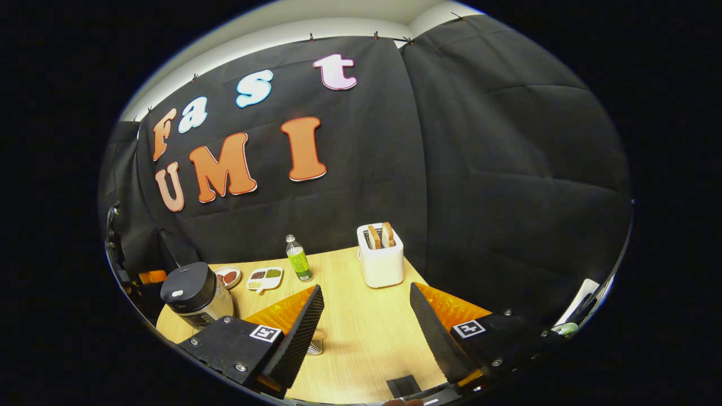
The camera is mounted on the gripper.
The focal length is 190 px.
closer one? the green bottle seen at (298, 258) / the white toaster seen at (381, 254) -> It's the white toaster.
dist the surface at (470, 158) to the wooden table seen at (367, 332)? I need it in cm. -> Roughly 76.2 cm in a straight line.
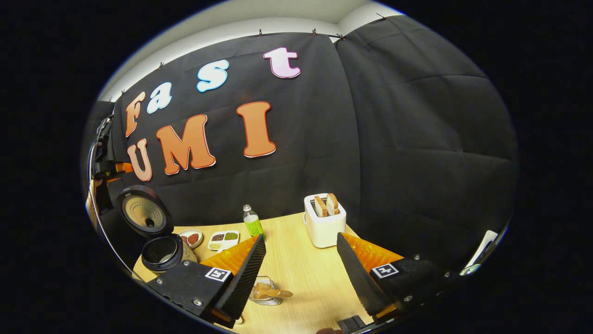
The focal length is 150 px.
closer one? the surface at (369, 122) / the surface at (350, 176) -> It's the surface at (369, 122).
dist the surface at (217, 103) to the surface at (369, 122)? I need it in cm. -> Roughly 82.7 cm in a straight line.
